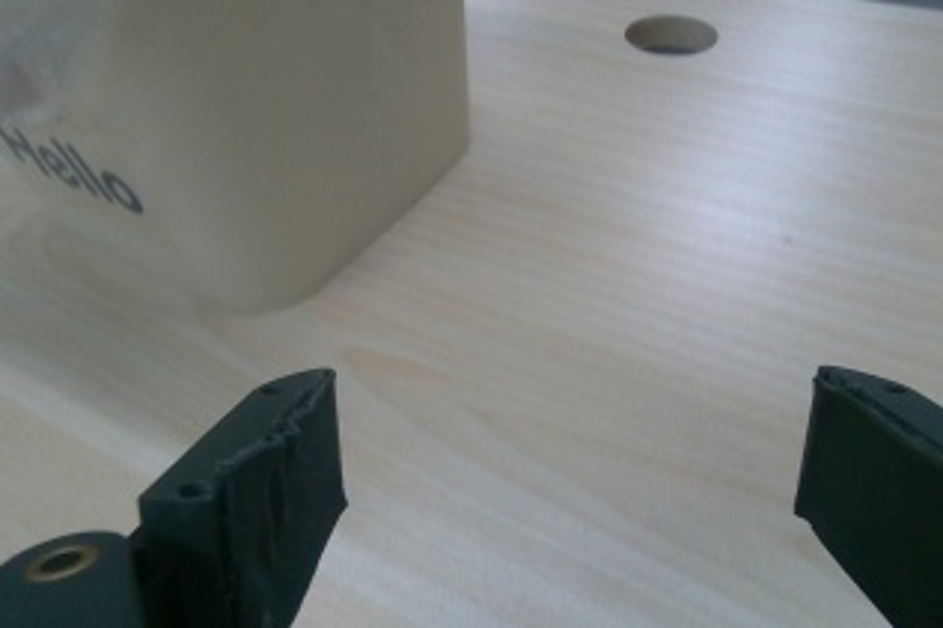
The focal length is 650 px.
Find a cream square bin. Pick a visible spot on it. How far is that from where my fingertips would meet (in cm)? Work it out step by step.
Where the fingertips would meet: pixel (561, 394), depth ≈ 11.2 cm
Cream square bin: pixel (260, 126), depth ≈ 18.3 cm
Ahead = object depth − fingertip depth = 18.3 − 11.2 = 7.1 cm
Right of the fingertips ≈ -8.0 cm
Down from the fingertips ≈ -7.2 cm
Straight-line distance = √(ahead² + right² + down²) = √(7.1² + (-8.0)² + (-7.2)²) = 12.9 cm
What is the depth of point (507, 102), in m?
0.31
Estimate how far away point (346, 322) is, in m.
0.22
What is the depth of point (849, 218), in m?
0.25
